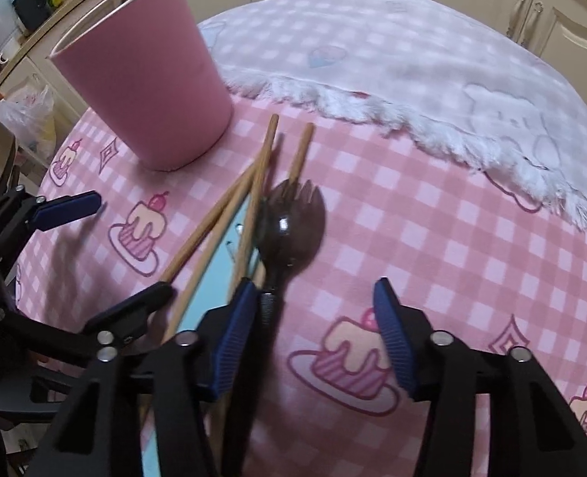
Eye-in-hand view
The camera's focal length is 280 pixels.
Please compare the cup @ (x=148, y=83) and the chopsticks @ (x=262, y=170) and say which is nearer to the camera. the cup
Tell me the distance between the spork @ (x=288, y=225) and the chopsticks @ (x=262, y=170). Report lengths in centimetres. 3.7 centimetres
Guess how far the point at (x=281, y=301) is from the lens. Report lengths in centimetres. 13.3 centimetres
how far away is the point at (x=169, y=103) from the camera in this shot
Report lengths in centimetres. 12.8 centimetres
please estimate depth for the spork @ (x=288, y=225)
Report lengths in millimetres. 134 millimetres
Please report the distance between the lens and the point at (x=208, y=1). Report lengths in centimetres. 72.8 centimetres
